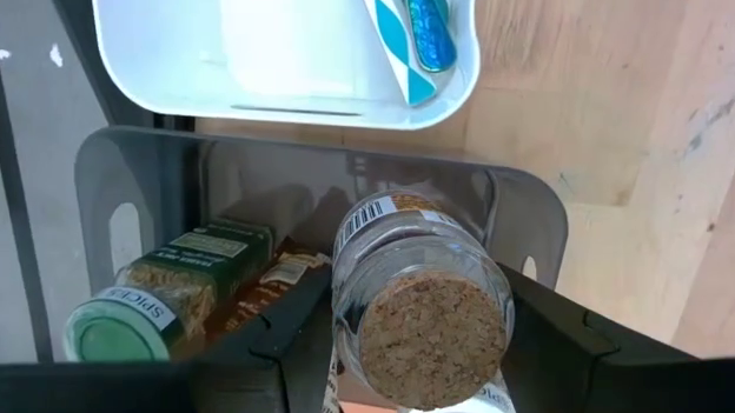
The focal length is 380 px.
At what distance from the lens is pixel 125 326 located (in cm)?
13.5

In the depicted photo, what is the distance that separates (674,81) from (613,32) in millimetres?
41

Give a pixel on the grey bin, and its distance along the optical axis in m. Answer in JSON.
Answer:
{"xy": [144, 181], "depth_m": 0.191}

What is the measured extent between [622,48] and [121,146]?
0.815 ft

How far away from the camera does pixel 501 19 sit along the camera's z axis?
0.628 feet

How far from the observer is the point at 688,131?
0.20m

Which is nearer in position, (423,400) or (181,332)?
(423,400)

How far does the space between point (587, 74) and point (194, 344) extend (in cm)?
22.0

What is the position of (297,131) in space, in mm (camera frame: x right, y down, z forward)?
(-40, -43, 219)

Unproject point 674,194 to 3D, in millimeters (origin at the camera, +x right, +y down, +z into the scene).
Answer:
(169, -7, 207)

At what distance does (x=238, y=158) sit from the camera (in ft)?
0.73

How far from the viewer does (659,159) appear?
0.20m

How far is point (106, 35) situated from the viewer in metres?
0.14

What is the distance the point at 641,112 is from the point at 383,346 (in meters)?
0.20

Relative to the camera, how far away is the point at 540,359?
0.07 metres

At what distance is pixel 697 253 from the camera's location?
21.5cm

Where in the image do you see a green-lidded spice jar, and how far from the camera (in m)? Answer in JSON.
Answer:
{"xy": [156, 306], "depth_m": 0.139}

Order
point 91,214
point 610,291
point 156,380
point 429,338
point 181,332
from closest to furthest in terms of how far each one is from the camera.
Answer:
point 156,380
point 429,338
point 181,332
point 91,214
point 610,291
